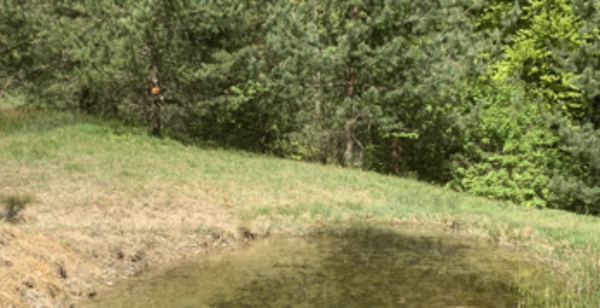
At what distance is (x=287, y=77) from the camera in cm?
2206

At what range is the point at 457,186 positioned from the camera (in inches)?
933

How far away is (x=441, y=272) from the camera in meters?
10.9

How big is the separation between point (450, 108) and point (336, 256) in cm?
1340

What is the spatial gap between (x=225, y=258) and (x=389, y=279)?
304 centimetres

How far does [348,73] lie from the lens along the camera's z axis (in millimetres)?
22913

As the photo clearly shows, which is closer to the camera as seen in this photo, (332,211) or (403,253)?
(403,253)

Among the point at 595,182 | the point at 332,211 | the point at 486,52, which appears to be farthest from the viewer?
the point at 486,52

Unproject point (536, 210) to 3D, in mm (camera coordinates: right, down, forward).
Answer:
(6787, 1616, 18244)

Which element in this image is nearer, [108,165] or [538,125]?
[108,165]

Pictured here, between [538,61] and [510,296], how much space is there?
19.0 meters

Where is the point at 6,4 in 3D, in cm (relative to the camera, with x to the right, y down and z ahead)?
(-1101, -556, 2506)

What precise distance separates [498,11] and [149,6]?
47.1 ft

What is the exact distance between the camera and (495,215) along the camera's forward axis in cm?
1623

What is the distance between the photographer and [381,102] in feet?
73.6

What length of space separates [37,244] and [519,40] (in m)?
21.8

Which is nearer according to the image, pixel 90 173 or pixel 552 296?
pixel 552 296

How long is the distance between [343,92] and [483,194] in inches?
245

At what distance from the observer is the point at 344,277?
34.4 ft

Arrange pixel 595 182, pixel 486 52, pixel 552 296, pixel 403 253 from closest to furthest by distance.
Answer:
pixel 552 296 < pixel 403 253 < pixel 595 182 < pixel 486 52

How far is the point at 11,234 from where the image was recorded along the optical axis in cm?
962

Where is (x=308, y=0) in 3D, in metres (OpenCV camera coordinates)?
(0.33, -5.52, 23.94)

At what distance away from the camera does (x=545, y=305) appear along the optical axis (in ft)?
29.4
